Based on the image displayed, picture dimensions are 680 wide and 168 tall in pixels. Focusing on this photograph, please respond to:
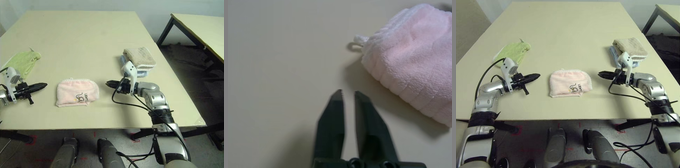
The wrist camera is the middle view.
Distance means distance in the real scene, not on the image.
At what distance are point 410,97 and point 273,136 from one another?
0.143 m

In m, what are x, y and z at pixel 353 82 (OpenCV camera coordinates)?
(0.016, -0.001, 0.190)

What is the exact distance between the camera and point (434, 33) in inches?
7.94

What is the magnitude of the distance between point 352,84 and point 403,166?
13.0 centimetres

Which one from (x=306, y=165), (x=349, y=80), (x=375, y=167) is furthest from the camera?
(x=349, y=80)

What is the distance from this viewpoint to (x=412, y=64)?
16.9 cm

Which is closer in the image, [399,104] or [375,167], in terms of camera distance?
[375,167]

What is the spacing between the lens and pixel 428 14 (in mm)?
219

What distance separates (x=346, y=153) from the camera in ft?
0.472

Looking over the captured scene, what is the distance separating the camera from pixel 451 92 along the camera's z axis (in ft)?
0.502

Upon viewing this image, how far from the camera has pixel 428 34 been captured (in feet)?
0.653

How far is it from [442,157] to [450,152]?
0.012 metres

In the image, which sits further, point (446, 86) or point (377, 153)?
point (446, 86)

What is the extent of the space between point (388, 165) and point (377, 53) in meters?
0.126

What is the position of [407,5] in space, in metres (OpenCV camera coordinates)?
(0.133, -0.155, 0.313)

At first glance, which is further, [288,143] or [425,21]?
[425,21]

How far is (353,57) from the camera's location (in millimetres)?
214

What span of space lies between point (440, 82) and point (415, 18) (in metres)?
0.094

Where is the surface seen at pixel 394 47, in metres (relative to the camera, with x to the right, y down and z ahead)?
(0.060, -0.041, 0.174)

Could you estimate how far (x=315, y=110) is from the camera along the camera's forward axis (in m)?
0.167

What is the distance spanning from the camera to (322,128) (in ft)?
0.280

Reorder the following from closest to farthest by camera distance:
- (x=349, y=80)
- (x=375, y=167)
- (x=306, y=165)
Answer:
1. (x=375, y=167)
2. (x=306, y=165)
3. (x=349, y=80)
